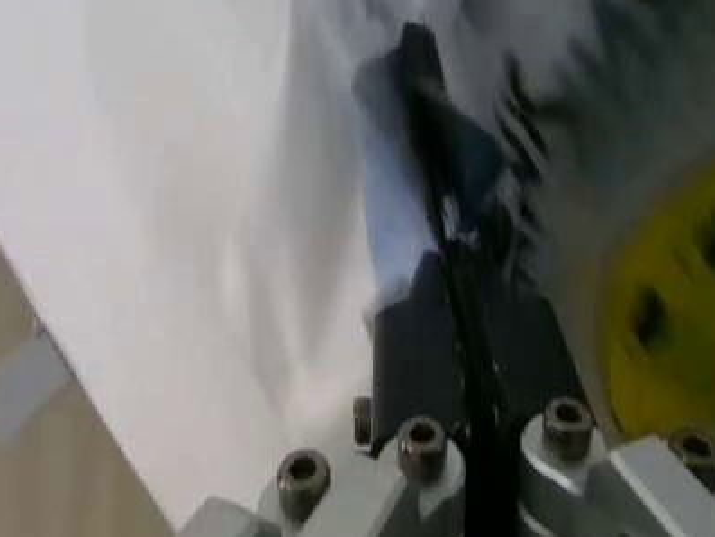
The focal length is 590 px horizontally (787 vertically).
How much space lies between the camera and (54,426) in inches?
85.04

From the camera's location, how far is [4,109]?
713 millimetres

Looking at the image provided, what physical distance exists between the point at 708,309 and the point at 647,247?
0.092 feet

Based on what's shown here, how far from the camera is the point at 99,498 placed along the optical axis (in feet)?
6.920

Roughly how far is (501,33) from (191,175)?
12.57 inches

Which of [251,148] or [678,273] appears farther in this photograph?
[251,148]

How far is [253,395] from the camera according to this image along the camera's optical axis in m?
0.541

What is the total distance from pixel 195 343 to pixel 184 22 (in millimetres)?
255

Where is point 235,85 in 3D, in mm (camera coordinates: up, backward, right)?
(94, -407, -84)

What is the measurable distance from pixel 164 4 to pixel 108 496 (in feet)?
6.562

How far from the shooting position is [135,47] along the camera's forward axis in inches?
18.78

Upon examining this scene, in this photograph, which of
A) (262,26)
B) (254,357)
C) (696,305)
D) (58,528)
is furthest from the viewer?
(58,528)

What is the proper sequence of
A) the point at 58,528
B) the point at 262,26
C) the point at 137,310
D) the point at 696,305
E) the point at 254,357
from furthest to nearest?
the point at 58,528, the point at 137,310, the point at 254,357, the point at 262,26, the point at 696,305

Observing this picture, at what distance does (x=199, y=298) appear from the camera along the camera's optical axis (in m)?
0.550

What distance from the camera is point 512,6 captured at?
22.5cm

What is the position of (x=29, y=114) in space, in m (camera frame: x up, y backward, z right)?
(0.129, -0.669, -0.366)

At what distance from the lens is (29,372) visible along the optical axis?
220.2 centimetres

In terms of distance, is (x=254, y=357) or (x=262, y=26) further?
(x=254, y=357)

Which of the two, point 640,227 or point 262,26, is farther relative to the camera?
point 262,26

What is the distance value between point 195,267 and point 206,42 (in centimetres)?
17.6

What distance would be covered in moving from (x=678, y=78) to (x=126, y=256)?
1.839 feet

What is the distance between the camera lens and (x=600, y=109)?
0.734 ft

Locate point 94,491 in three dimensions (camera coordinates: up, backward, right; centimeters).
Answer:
(-59.4, -211.3, -93.6)
